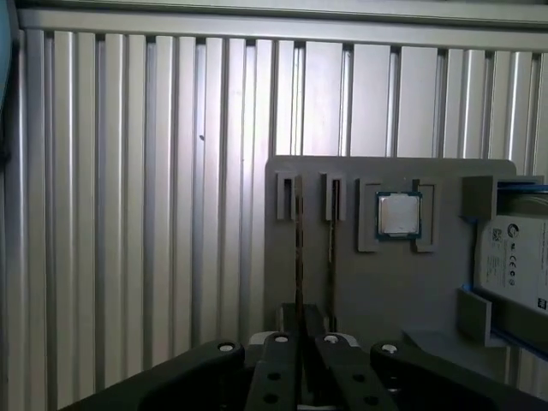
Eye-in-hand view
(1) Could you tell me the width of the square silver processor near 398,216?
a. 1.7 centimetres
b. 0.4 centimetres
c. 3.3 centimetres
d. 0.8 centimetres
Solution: c.
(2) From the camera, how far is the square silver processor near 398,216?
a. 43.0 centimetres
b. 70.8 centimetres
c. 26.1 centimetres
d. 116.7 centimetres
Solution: c.
